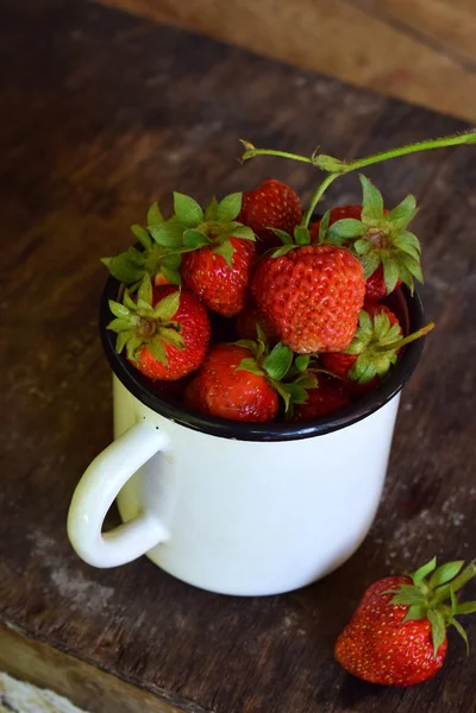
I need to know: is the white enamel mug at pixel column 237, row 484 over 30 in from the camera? No
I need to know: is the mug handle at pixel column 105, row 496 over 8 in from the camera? Yes
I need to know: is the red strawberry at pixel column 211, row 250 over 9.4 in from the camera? Yes
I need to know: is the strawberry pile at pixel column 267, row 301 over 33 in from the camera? No
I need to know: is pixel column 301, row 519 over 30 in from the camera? No
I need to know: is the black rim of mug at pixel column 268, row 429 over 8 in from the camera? Yes
